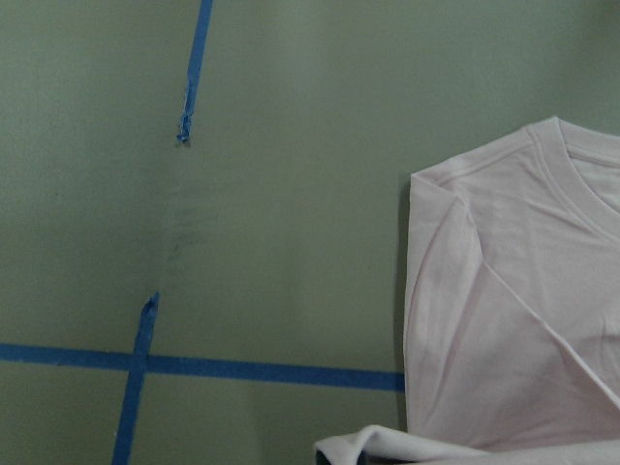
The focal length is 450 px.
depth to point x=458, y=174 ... 30 cm.
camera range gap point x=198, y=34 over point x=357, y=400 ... 10 cm.
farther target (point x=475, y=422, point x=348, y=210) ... Point x=348, y=210.
